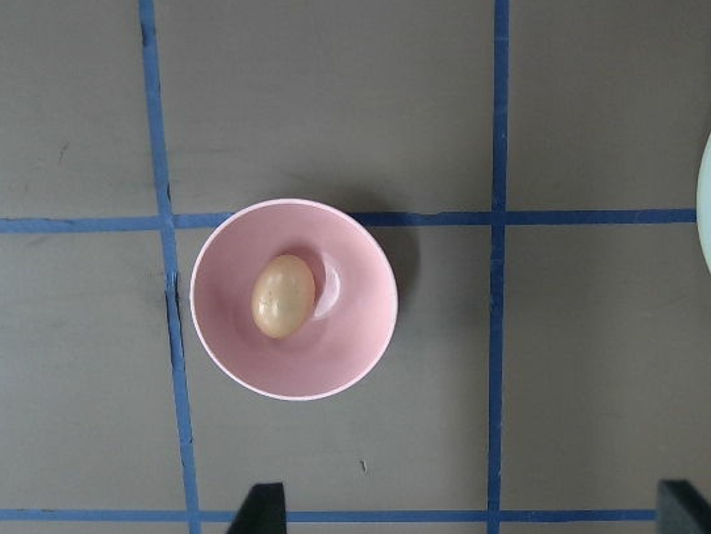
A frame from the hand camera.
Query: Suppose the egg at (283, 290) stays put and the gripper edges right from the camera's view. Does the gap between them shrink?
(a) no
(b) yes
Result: a
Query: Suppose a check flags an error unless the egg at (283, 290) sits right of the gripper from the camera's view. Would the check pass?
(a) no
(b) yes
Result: a
